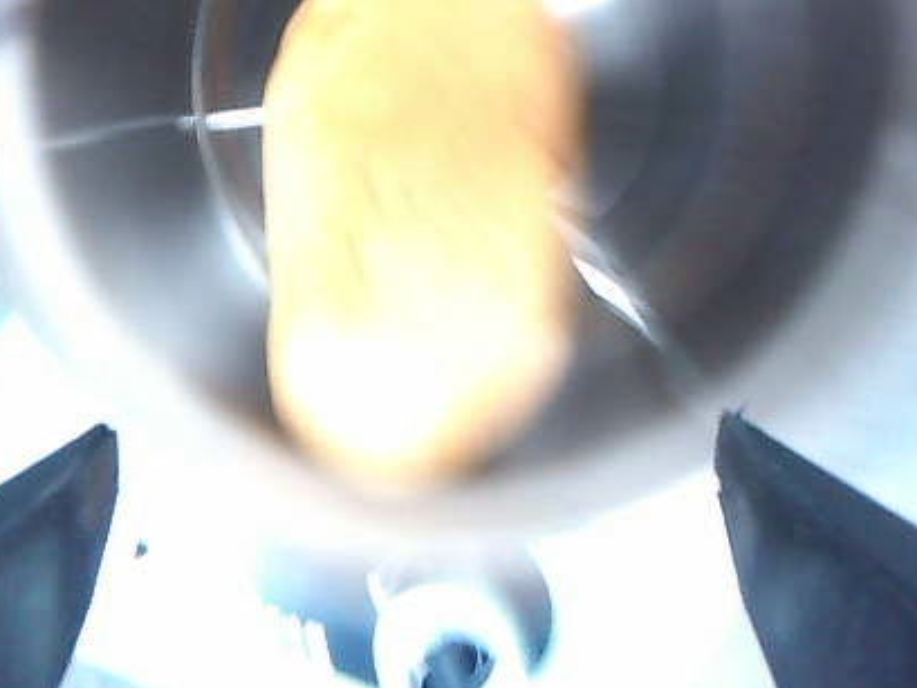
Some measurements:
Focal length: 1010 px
vertical offset of the orange-brown potato at x=427, y=90 from the tool axis in the gripper frame?
(a) up: 3.0cm
(b) down: 3.0cm
a
Does the TCP fall short of the orange-brown potato at x=427, y=90 after 2.4cm along its heading?
(a) Yes
(b) No
a
